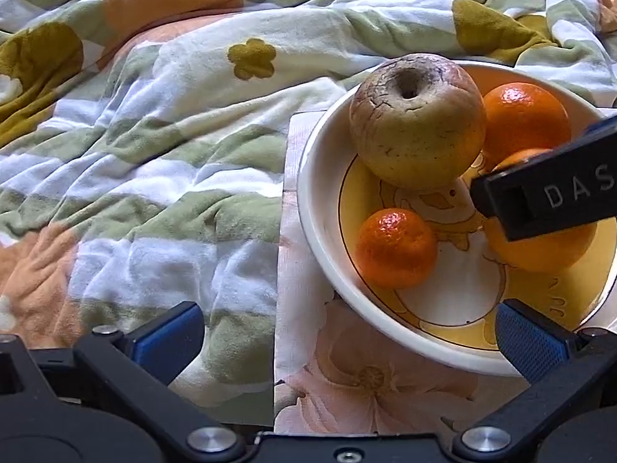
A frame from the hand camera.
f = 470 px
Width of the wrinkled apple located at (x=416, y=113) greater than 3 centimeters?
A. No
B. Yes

B

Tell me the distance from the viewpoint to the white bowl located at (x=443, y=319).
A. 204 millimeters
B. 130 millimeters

A

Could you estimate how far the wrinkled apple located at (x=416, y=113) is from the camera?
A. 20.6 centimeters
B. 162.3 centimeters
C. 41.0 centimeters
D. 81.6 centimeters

A

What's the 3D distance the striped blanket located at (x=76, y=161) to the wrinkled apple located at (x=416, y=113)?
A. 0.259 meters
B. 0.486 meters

B

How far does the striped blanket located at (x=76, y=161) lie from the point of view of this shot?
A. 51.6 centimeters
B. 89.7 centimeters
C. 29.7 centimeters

A

